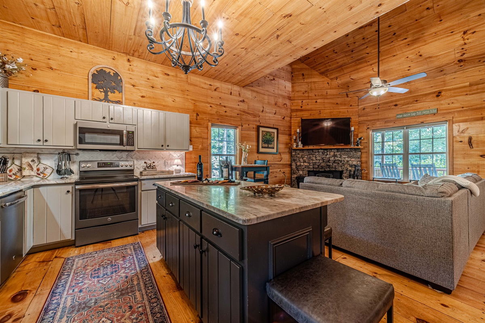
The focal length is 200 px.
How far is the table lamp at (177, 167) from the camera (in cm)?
390.0
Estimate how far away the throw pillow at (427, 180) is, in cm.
276.4
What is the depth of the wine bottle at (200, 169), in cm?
240.4
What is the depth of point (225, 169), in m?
2.760
